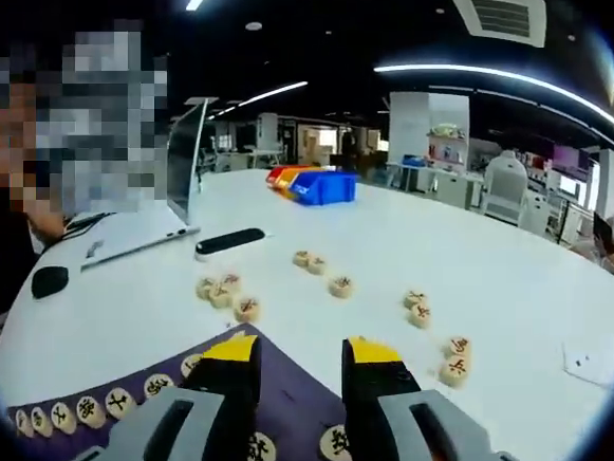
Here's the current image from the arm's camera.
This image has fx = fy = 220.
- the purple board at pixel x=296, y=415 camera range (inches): 4.4
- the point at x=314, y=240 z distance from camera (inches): 15.1
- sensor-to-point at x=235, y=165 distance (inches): 204.3
